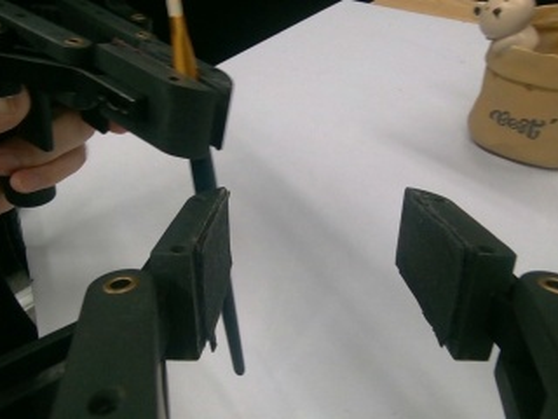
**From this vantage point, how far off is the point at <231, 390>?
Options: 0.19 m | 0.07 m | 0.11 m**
0.19 m

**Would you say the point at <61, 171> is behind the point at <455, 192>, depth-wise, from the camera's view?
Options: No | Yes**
No

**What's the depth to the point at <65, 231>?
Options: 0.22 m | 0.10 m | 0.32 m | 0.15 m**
0.32 m

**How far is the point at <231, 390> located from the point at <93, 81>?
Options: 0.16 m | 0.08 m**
0.16 m

